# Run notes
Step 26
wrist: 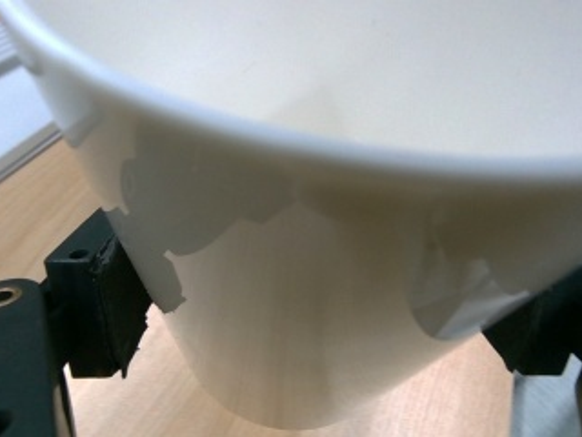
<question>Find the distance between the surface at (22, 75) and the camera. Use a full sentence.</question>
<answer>From where the picture was taken, the surface at (22, 75) is about 29.1 cm away.</answer>
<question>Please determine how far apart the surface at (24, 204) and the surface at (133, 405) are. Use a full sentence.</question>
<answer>As the crow flies, the surface at (24, 204) to the surface at (133, 405) is 14.3 cm.</answer>
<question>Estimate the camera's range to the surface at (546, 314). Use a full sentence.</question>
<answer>The camera sees the surface at (546, 314) at a depth of 7.3 cm.</answer>
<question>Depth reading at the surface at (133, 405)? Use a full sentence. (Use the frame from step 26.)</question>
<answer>Along the camera's viewing axis, the surface at (133, 405) is 16.7 cm out.</answer>
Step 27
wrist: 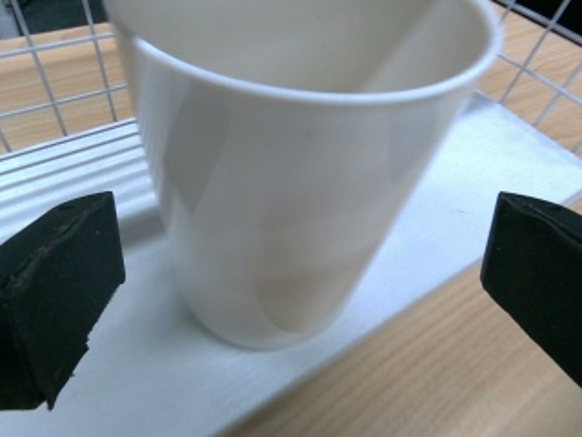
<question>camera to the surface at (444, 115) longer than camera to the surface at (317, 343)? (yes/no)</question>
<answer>No</answer>
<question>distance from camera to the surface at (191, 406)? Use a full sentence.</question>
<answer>The surface at (191, 406) sits 12.1 cm from the camera.</answer>
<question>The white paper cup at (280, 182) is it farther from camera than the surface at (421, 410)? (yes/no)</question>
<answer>No</answer>
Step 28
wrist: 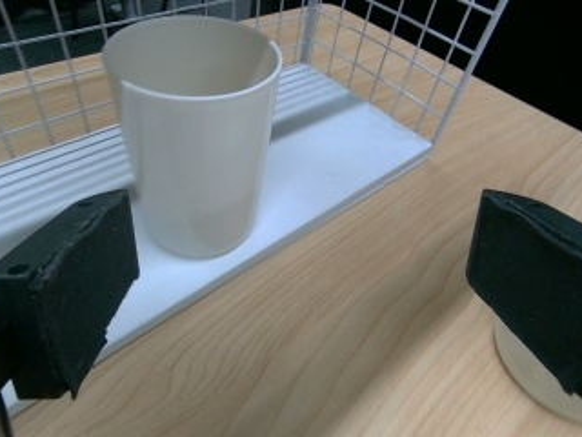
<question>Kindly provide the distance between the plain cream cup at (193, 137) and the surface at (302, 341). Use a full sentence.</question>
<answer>Going straight from the plain cream cup at (193, 137) to the surface at (302, 341) covers 12.1 cm.</answer>
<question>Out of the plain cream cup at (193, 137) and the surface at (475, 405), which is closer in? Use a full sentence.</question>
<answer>Of the two, the plain cream cup at (193, 137) and the surface at (475, 405), the one nearest the camera is the plain cream cup at (193, 137).</answer>
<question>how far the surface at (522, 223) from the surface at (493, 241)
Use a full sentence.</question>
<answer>The distance of the surface at (522, 223) from the surface at (493, 241) is about 1.0 cm.</answer>
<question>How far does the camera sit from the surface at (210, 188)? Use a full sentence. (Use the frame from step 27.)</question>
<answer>The camera's distance to the surface at (210, 188) comes out to 7.1 cm.</answer>
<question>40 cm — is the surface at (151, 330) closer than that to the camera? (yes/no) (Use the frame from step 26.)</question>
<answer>Yes</answer>
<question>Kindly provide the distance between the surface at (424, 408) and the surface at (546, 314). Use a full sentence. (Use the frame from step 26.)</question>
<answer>The actual distance between the surface at (424, 408) and the surface at (546, 314) is close to 12.9 cm.</answer>
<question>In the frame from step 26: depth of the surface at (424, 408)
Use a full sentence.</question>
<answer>Along the camera's viewing axis, the surface at (424, 408) is 18.1 cm out.</answer>
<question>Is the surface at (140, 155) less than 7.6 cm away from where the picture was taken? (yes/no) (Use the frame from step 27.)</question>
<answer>No</answer>
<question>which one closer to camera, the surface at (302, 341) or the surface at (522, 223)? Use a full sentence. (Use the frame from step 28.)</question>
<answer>In the depth comparison of the surface at (302, 341) and the surface at (522, 223), the closer one is the surface at (522, 223).</answer>
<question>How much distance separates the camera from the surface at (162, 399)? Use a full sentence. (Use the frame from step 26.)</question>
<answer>The camera sees the surface at (162, 399) at a depth of 17.0 cm.</answer>
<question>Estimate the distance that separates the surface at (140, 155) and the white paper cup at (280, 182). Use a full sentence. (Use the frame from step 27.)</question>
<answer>In the real scene, the surface at (140, 155) and the white paper cup at (280, 182) are separated by 14.3 cm, point to point.</answer>
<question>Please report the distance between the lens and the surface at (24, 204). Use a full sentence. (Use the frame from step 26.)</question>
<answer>The camera sees the surface at (24, 204) at a depth of 23.1 cm.</answer>
